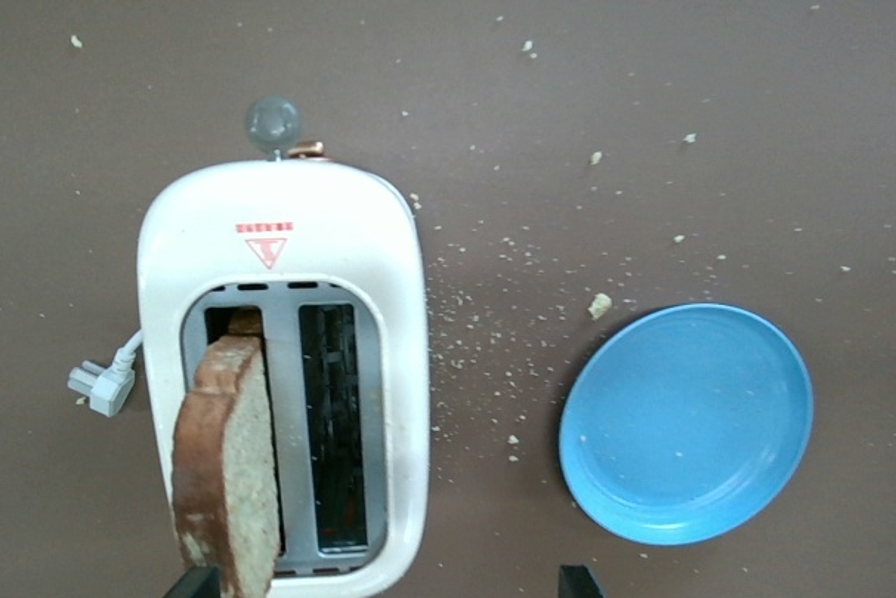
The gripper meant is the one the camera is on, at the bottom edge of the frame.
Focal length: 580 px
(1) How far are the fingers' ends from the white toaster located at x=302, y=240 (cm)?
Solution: About 14.5cm.
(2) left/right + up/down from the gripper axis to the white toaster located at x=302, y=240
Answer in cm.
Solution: It's 4.3cm left and 10.6cm up in the gripper's frame.
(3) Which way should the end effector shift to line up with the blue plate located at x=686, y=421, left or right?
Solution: The blue plate located at x=686, y=421? right.
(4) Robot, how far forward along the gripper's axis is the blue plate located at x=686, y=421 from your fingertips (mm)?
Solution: 287mm more.
